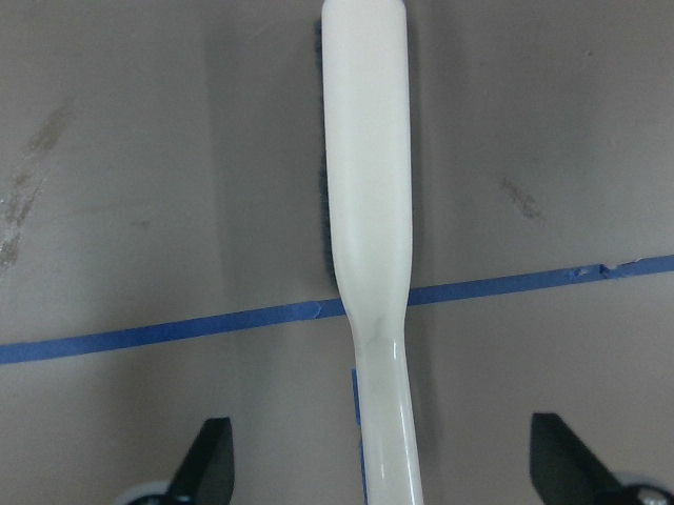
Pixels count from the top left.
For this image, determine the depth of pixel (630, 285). 0.299 m
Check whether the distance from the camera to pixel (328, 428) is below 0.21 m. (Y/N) N
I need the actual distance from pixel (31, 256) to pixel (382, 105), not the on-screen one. 0.195 m
